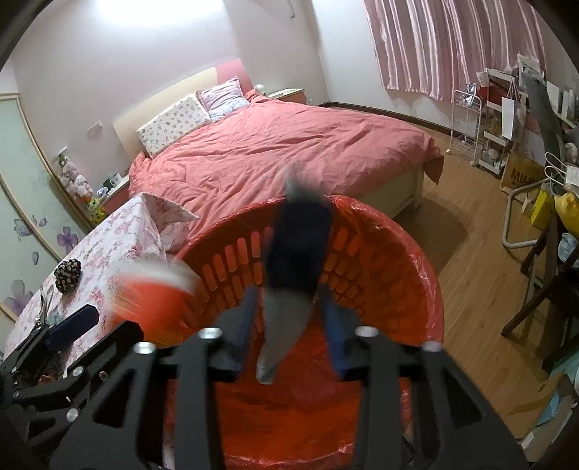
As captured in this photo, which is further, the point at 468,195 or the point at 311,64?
the point at 311,64

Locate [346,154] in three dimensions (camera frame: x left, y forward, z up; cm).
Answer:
(-20.9, 76.8, 30.0)

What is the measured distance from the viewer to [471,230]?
915 mm

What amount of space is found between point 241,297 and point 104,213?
2277mm

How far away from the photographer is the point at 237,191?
2.648ft

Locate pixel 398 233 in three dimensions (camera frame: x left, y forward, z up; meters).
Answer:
(-0.096, 0.180, 0.002)

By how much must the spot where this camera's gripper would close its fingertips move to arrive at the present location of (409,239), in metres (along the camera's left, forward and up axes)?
(-0.102, 0.045, 0.033)

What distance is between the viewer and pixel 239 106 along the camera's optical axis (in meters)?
1.85

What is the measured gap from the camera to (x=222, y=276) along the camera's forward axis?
0.29 metres

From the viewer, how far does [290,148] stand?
946mm

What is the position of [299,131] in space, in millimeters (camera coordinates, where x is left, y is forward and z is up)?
(-50, 1062, 535)

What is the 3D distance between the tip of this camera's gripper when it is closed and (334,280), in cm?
20.8

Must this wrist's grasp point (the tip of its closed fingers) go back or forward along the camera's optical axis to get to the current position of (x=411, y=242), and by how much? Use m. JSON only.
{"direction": "forward", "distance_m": 0.043}

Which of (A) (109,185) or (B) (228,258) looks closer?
(B) (228,258)

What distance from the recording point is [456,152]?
139.6 centimetres

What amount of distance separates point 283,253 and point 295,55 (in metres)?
3.00

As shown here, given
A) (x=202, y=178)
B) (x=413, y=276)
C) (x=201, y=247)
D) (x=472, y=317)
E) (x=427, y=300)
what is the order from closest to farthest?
1. (x=427, y=300)
2. (x=413, y=276)
3. (x=201, y=247)
4. (x=472, y=317)
5. (x=202, y=178)

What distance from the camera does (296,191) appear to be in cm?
11.5

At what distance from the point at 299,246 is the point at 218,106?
2215 millimetres

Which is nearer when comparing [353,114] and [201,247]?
[201,247]

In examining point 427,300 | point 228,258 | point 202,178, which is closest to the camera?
point 427,300

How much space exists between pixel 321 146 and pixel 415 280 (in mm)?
808

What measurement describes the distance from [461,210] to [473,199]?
0.18 metres

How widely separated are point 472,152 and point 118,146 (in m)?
3.29

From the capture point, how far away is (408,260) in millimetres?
166

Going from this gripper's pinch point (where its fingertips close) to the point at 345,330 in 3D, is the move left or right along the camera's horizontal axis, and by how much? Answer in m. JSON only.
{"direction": "right", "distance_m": 0.021}

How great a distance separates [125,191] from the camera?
63.48 inches
